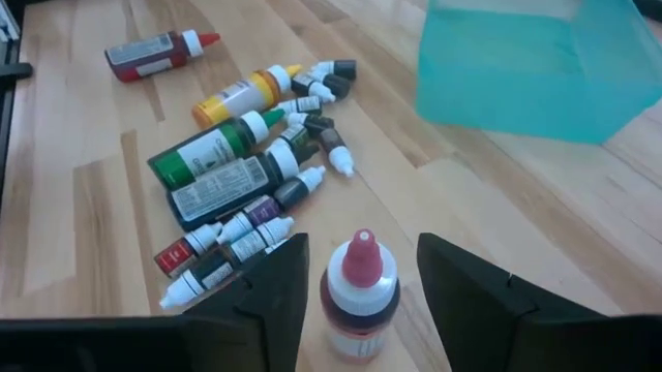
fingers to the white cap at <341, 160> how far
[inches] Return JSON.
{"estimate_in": 6.5}

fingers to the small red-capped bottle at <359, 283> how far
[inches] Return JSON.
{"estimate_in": 1.1}

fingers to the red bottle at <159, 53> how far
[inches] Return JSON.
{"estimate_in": 14.3}

